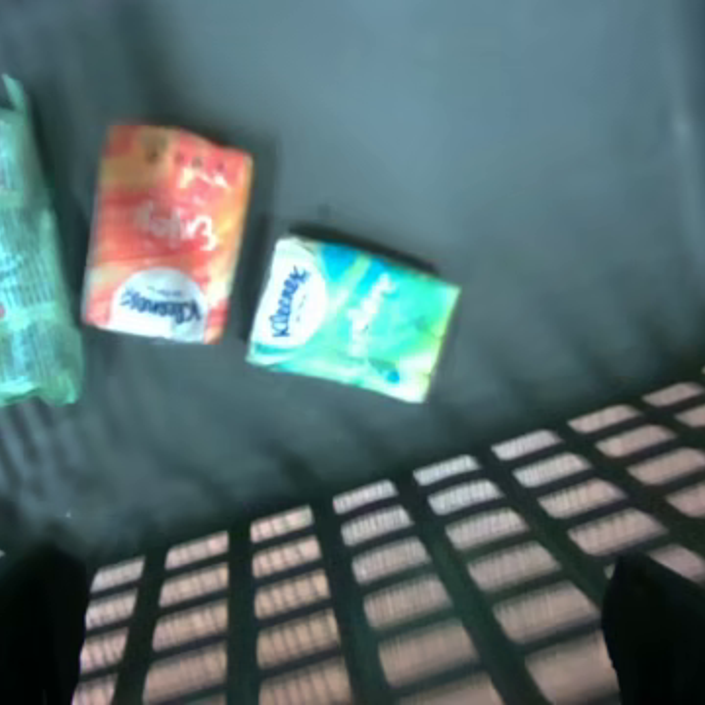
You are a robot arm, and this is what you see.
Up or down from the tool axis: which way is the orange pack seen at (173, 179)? up
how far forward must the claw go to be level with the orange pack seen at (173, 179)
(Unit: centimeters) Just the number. 17.0
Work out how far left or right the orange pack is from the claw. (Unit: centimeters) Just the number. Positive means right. -6.1
